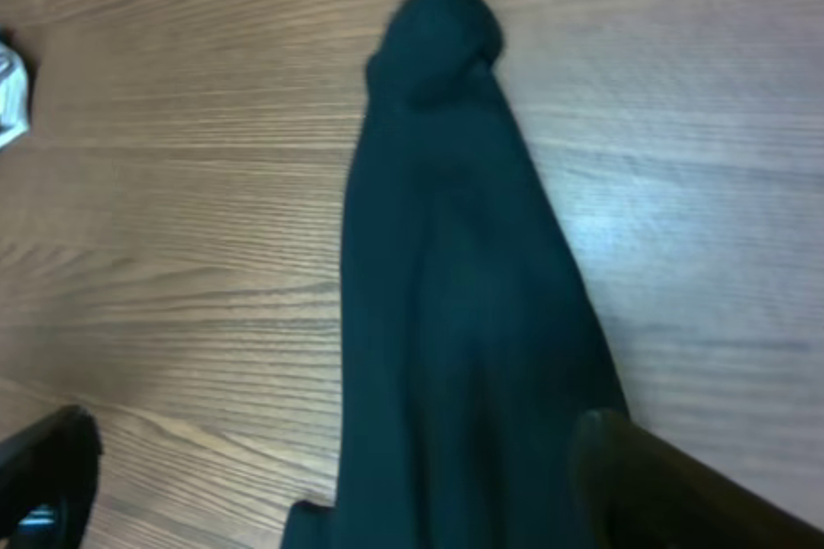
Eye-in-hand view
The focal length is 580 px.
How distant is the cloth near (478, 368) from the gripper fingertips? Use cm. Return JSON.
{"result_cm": 27.6}
